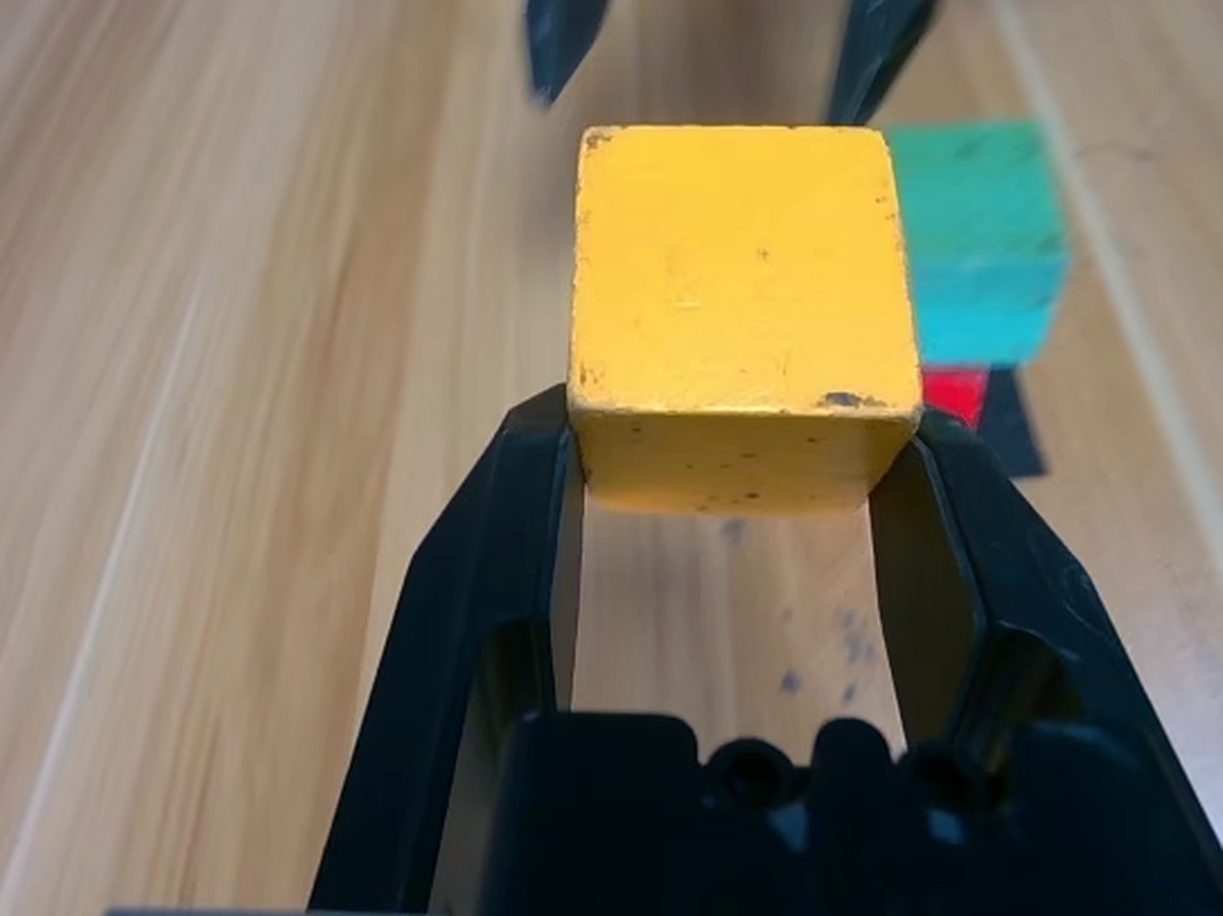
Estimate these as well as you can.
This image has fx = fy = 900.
The arm nudges the red block seen at x=953, y=391 directly toward the yellow block seen at x=743, y=339. In which image direction does the red block seen at x=953, y=391 move, left or right?
A) right
B) left
B
Suppose the red block seen at x=953, y=391 and a cup placed at the exact middle of the image trade positions. Which way does the red block seen at x=953, y=391 travel, right or left?
A) left
B) right
A
To stretch a string straight from the camera to one object, which needs the longer string, the red block seen at x=953, y=391 or the yellow block seen at x=743, y=339?
A) the red block
B) the yellow block
A
